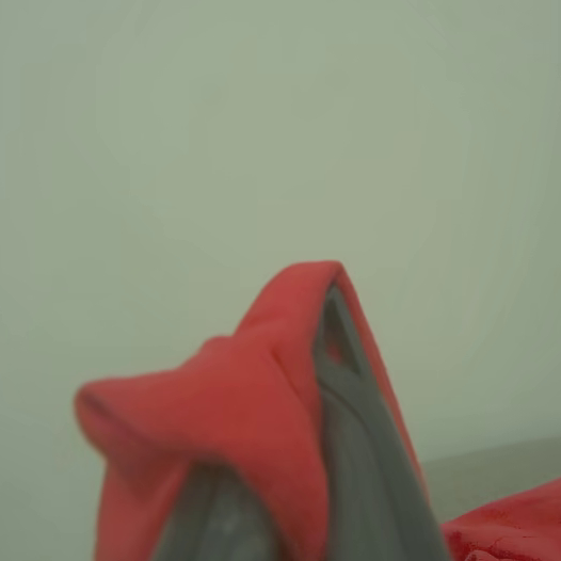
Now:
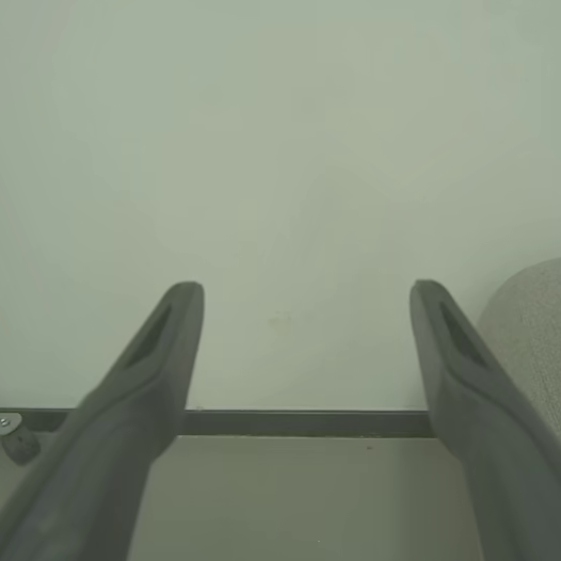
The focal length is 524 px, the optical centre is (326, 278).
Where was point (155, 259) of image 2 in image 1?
[9, 485]
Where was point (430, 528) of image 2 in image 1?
out of view
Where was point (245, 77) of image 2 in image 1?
[104, 320]
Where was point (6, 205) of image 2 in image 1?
out of view
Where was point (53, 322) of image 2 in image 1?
out of view
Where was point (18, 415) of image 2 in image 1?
out of view
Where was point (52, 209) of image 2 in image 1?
out of view
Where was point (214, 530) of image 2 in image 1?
out of view
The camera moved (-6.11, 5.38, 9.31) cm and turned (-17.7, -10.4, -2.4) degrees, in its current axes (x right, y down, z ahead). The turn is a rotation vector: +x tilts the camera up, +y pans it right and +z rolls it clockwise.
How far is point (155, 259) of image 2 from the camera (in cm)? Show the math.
Same point in image 1: (9, 485)
Lens distortion: too large to triangulate
Estimated depth ~ 67.8 cm
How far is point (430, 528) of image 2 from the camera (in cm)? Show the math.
Same point in image 1: out of view, so can't triangulate
Estimated depth ~ 64.4 cm
